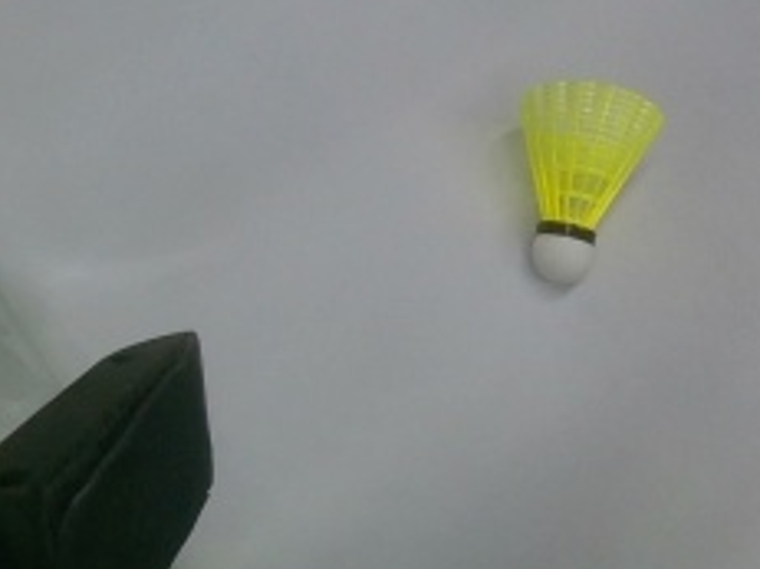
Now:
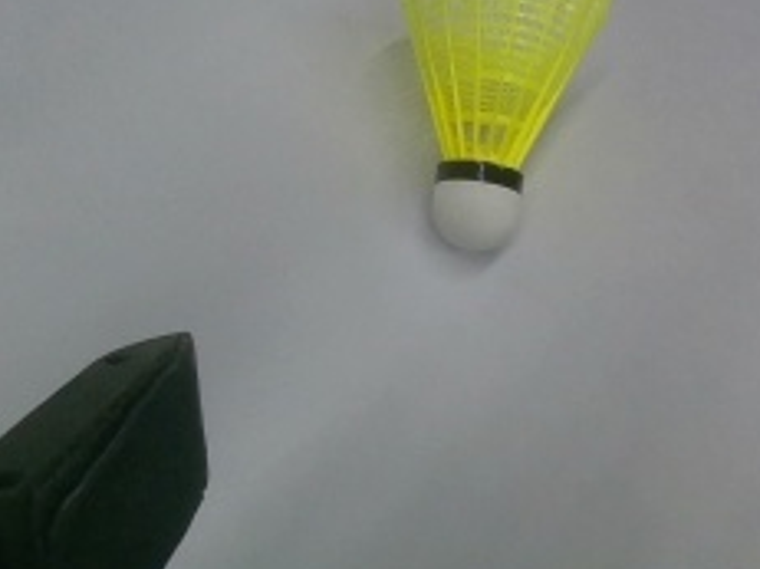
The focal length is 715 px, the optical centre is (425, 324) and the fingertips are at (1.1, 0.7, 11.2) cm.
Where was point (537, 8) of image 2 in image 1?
[615, 126]
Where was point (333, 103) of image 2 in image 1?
[467, 173]
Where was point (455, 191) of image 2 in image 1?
[550, 241]
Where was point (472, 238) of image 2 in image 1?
[559, 274]
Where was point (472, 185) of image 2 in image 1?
[561, 238]
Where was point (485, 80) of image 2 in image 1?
[576, 170]
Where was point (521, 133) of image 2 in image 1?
[597, 206]
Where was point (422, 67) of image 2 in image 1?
[532, 157]
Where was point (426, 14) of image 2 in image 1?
[539, 124]
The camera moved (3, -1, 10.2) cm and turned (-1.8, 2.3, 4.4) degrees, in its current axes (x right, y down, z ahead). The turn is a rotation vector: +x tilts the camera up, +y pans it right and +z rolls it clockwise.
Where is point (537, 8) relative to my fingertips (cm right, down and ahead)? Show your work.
In image 1: (615, 126)
Lens distortion: small
With the camera's turn undone = (615, 126) rotated by (1.8, -2.3, -4.4) degrees = (570, 91)
Shift in y = 91 - 8 = 83 px
Pixels from centre = 91 - 324 = -233 px
Depth = (focal length × move down - pixels from centre × move ahead) / shift = (715 × (-1) - (-233) × 10.2) / 83 = (-715 - (-2376.6)) / 83 = 1661.6 / 83 = 20.0 cm
Right of the camera = (x - centre x) × depth / focal length = (537 - 425) × 20.0 / 715 = 3.1 cm
Down from the camera = (y - centre y) × depth / focal length = (8 - 324) × 20.0 / 715 = -8.8 cm
From the fingertips = (right, down, depth) - fingertips = (3.1, -8.8, 20.0) - (1.1, 0.7, 11.2) = (2.0, -9.5, 8.8) cm
Between the fingers? no
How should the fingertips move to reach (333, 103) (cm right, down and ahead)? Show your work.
In image 1: (467, 173)
Lens distortion: small
With the camera's turn undone = (467, 173) rotated by (1.8, -2.3, -4.4) degrees = (426, 148)
Shift in x = 426 - 333 = 93 px
Pixels from centre = 426 - 425 = 1 px
Depth = (focal length × move right - pixels from centre × move ahead) / shift = (715 × 3 - 1 × 10.2) / 93 = (2145 - 10.2) / 93 = 2134.8 / 93 = 23.0 cm
Right of the camera = (x - centre x) × depth / focal length = (333 - 425) × 23.0 / 715 = -3.0 cm
Down from the camera = (y - centre y) × depth / focal length = (103 - 324) × 23.0 / 715 = -7.1 cm
From the fingertips = (right, down, depth) - fingertips = (-3.0, -7.1, 23.0) - (1.1, 0.7, 11.2) = (-4.1, -7.8, 11.8) cm
Between the fingers? no
